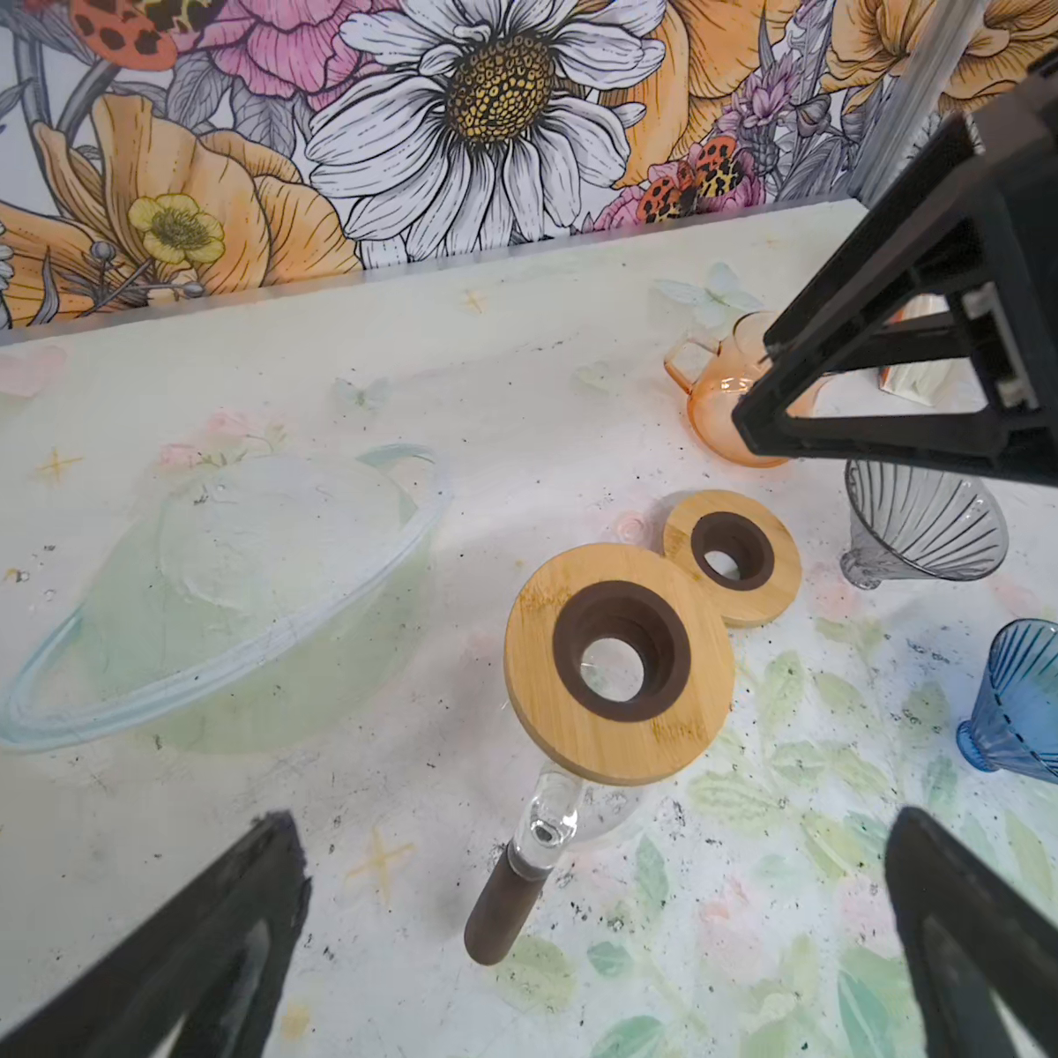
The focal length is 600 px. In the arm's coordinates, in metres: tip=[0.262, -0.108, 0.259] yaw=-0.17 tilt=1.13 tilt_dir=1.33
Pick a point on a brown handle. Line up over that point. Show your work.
Brown handle: at (510, 894)
Going straight down, the gripper lands at: (517, 954)
Offset right in the image ≈ -0.007 m
Offset up in the image ≈ 0.014 m
Image right, in the arm's axes = (cos(yaw), sin(yaw)) = (cos(-0.17), sin(-0.17)) = (0.986, -0.169)
Image up, in the arm's axes = (-sin(yaw), cos(yaw)) = (0.169, 0.986)
Move = offset right × image right + offset up × image up = -0.007 × (0.986, -0.169) + 0.014 × (0.169, 0.986) = (-0.005, 0.015) m
Target = tip + move = (0.262, -0.108) + (-0.005, 0.015) = (0.257, -0.093) m
Length of the move = √((-0.005)² + 0.015²) = 0.016 m
Lined up before moving (within 0.02 m)? 0.016 < 0.02, so yes
